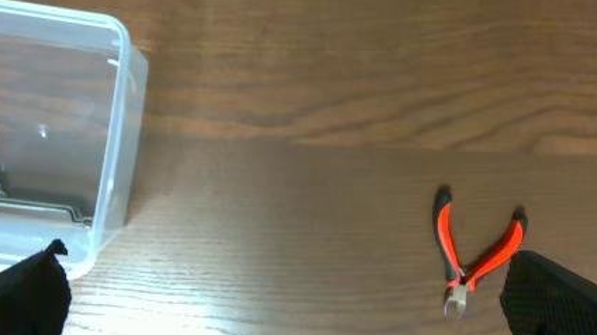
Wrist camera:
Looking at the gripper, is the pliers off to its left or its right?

It's right for the pliers.

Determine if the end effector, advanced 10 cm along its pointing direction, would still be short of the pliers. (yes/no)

yes

